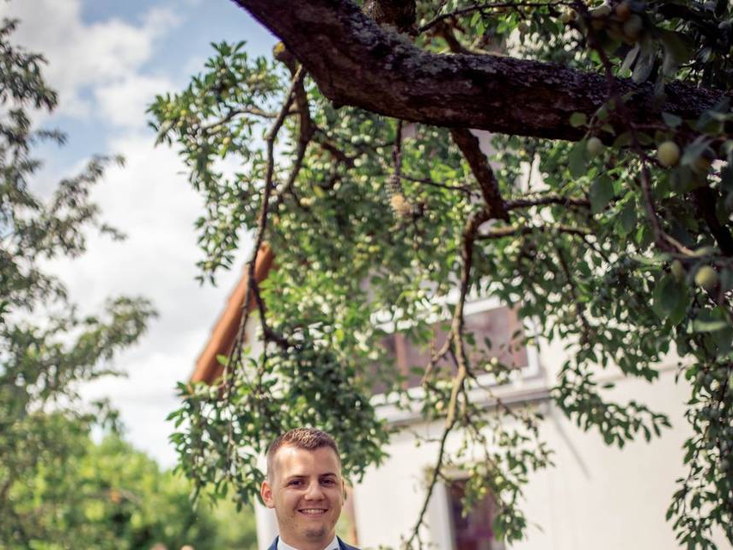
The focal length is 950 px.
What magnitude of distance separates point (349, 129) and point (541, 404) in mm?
4948

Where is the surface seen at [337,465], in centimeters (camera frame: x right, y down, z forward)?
(-9, 60, 300)

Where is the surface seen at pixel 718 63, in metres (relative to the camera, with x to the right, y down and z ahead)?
(1.21, -0.73, 3.29)

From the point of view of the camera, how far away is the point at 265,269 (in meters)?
12.3

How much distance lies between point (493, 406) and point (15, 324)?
511cm

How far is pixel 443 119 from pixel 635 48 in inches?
22.0

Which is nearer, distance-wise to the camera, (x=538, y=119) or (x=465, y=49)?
(x=538, y=119)

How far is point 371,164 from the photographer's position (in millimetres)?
6115

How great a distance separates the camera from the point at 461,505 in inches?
437

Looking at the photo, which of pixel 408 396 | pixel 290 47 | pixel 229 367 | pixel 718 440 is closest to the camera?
pixel 290 47

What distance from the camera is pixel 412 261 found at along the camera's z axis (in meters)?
6.55

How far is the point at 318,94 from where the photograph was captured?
570cm

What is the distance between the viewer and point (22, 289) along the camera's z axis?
864 cm

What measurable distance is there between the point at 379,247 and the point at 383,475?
581cm

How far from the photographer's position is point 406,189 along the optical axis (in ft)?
20.0

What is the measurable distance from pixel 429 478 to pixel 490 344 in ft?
14.0

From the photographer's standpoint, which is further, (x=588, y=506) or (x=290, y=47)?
(x=588, y=506)

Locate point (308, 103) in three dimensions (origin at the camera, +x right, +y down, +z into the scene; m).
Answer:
(-0.34, -1.01, 5.61)

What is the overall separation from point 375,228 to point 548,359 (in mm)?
4365

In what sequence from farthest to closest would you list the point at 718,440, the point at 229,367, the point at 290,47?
the point at 229,367 > the point at 718,440 > the point at 290,47

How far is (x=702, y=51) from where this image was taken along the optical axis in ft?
10.7

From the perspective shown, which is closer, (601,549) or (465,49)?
(465,49)

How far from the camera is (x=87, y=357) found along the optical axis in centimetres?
1047
